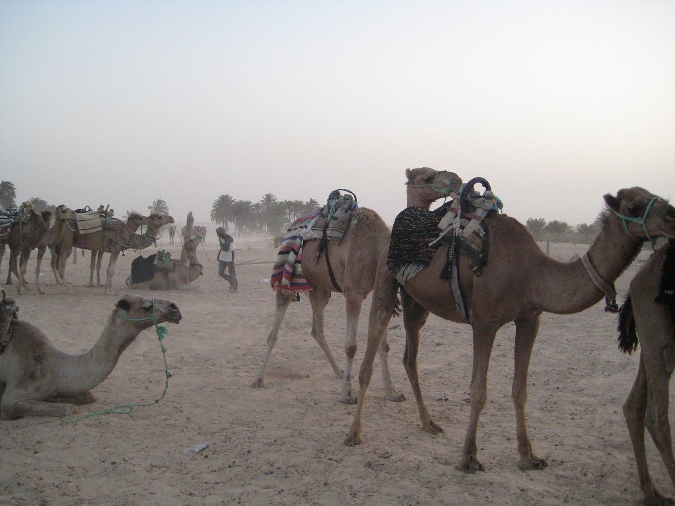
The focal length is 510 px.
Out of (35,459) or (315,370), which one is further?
(315,370)

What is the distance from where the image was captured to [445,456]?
15.2ft

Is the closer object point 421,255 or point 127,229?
point 421,255

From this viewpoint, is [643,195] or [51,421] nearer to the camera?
[643,195]

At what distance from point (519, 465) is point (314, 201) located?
65.3 m

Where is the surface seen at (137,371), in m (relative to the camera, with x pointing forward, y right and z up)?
(7.07, -2.75, -1.63)

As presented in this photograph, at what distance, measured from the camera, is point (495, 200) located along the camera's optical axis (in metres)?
4.68

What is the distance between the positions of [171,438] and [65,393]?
1.36 meters

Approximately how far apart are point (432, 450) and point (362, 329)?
5592 millimetres

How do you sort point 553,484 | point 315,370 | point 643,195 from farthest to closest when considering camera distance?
point 315,370 > point 553,484 > point 643,195

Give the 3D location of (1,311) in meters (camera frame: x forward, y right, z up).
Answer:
(4.98, -3.26, -0.57)

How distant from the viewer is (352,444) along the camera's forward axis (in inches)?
191

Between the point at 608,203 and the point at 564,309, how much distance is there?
831 millimetres

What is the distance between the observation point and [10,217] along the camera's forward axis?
1430cm

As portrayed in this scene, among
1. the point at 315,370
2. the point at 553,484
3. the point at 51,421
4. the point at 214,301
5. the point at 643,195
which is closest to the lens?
the point at 643,195

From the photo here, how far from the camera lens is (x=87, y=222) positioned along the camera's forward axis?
1459 centimetres

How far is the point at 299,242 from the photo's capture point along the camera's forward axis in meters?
6.75

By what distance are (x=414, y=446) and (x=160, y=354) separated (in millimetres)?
4761

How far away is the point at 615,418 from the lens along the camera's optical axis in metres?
5.53

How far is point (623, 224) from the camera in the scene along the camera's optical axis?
3.47 metres

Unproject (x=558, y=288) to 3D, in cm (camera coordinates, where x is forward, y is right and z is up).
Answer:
(386, 166, -27)

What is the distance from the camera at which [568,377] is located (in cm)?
710

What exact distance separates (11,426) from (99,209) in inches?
440
